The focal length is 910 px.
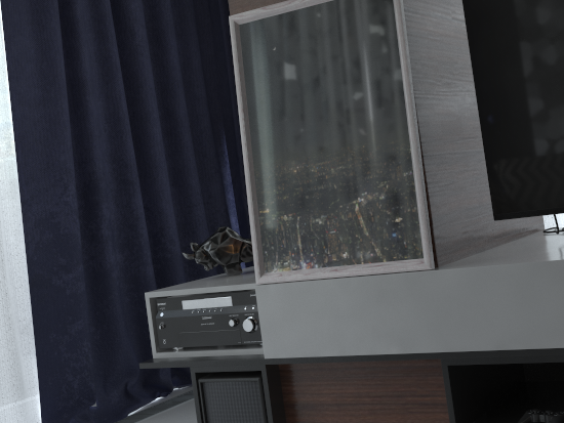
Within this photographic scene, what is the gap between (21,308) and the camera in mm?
3283

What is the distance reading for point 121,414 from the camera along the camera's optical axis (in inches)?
135

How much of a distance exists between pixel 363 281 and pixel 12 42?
177 centimetres

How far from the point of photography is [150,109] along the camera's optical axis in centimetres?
376

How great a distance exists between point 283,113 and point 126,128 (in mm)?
1477

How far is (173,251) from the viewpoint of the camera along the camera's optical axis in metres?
3.79

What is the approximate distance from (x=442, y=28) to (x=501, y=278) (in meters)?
0.70

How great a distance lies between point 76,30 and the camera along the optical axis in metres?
3.51

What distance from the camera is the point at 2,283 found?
318 cm

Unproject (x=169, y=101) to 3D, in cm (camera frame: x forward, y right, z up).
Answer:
(392, -48, 47)

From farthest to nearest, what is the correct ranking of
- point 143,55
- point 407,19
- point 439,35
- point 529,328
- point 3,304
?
point 143,55 > point 3,304 > point 439,35 > point 407,19 > point 529,328

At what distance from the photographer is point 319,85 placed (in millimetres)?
2224

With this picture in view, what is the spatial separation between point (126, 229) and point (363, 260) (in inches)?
65.8

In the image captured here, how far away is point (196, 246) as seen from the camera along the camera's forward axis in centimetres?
277

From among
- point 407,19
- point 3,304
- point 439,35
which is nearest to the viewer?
point 407,19

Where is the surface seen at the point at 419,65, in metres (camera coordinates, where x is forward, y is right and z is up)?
(2.15, 0.33, 0.35)

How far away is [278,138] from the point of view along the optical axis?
7.55 ft

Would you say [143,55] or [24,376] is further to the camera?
[143,55]

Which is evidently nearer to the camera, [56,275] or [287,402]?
[287,402]

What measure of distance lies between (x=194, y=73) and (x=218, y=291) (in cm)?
181

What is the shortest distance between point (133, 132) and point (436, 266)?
198 cm

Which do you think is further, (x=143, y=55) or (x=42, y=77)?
(x=143, y=55)

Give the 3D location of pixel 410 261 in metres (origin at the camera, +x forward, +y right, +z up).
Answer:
(2.09, 0.30, -0.12)
